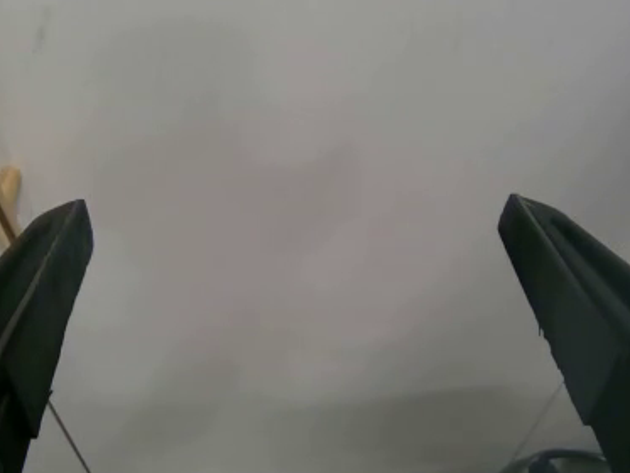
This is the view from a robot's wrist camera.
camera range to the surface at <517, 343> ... 408mm.
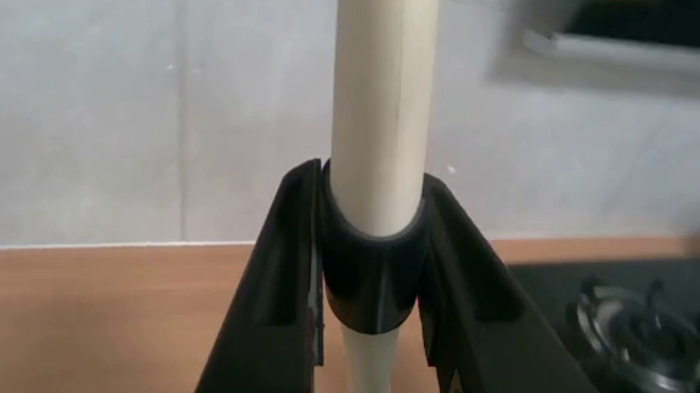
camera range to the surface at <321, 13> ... 560mm.
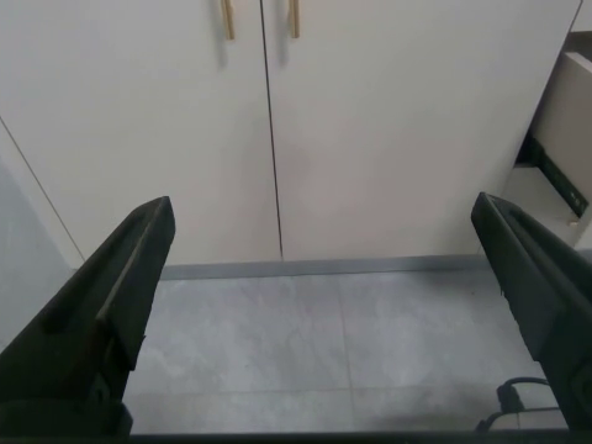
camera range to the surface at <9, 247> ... 668mm.
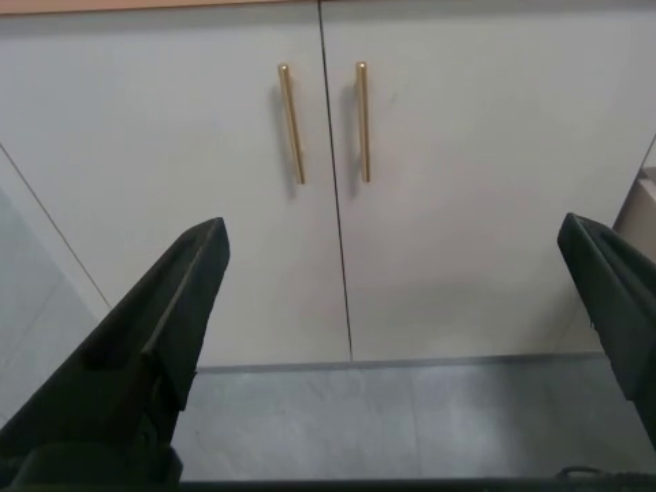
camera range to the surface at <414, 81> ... 491mm.
